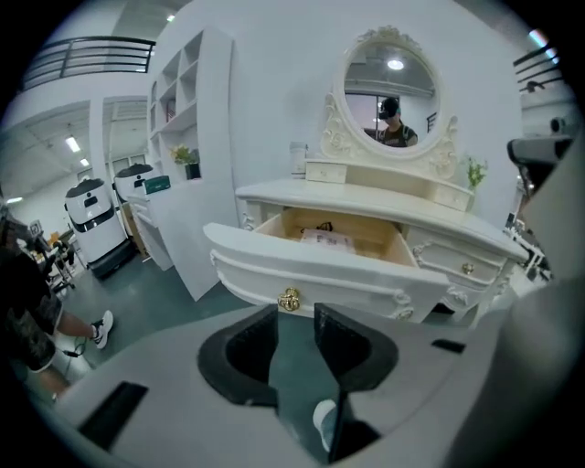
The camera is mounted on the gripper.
(1) I wonder if the white packet seen at x=328, y=240 is further away from the camera than the point at x=269, y=154. True or false?
Solution: False
(2) Now find how far the point at x=269, y=154 is from the white packet seen at x=328, y=240.
Solution: 67.2cm
(3) At what distance from the camera does the point at x=310, y=154 appear?
Solution: 63.0cm
(4) What is the depth separation between the point at x=287, y=192 and the point at x=190, y=260, the farther of the two?
Solution: 40.9cm
(5) camera to the point at x=386, y=194 distance pls
Solution: 42.5cm
(6) Does the point at x=359, y=175 lie beyond 100cm of the camera? True or false?
Solution: False
(7) Check whether the distance from the camera to the point at x=292, y=133 exceeds 90cm. True or false?
Solution: False
